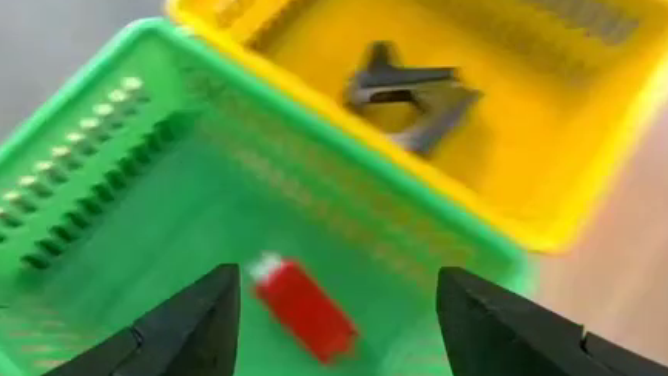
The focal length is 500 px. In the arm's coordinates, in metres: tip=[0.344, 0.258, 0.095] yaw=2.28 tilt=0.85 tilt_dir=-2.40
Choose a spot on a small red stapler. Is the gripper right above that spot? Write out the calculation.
Small red stapler: at (301, 307)
Where the gripper would land: (333, 368)
Error right in the picture ≈ -0.011 m
Error up in the picture ≈ 0.017 m
Picture right, in the arm's axes = (cos(yaw), sin(yaw)) = (cos(2.28), sin(2.28)) = (-0.651, 0.759)
Picture up, in the arm's axes = (-sin(yaw), cos(yaw)) = (-0.759, -0.651)
Move = error right × picture right + error up × picture up = -0.011 × (-0.651, 0.759) + 0.017 × (-0.759, -0.651) = (-0.006, -0.019) m
Target = tip + move = (0.344, 0.258) + (-0.006, -0.019) = (0.338, 0.239) m
Length of the move = √((-0.006)² + (-0.019)²) = 0.01992 m
Lined up (within 0.02 m)? 0.01992 < 0.02, so yes
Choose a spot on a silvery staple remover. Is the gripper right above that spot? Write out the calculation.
Silvery staple remover: at (408, 91)
Where the gripper would land: (333, 368)
Error right in the picture ≈ 0.033 m
Error up in the picture ≈ 0.102 m
Picture right, in the arm's axes = (cos(yaw), sin(yaw)) = (cos(2.28), sin(2.28)) = (-0.651, 0.759)
Picture up, in the arm's axes = (-sin(yaw), cos(yaw)) = (-0.759, -0.651)
Move = error right × picture right + error up × picture up = 0.033 × (-0.651, 0.759) + 0.102 × (-0.759, -0.651) = (-0.099, -0.041) m
Target = tip + move = (0.344, 0.258) + (-0.099, -0.041) = (0.245, 0.217) m
Length of the move = √((-0.099)² + (-0.041)²) = 0.107 m
Lined up (within 0.02 m)? 0.107 ≥ 0.02, so no
